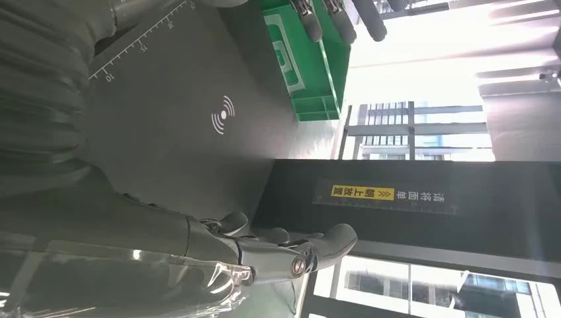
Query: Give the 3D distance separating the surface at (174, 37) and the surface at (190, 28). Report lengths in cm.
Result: I'd say 3.3 cm.
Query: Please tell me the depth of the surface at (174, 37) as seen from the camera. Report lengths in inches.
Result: 11.8 in.
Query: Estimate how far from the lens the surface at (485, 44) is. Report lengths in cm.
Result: It's about 307.8 cm away.
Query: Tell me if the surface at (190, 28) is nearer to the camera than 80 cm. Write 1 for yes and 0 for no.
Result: 1
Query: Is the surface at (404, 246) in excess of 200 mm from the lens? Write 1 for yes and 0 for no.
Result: 1
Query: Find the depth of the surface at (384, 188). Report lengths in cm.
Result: 42.1 cm.
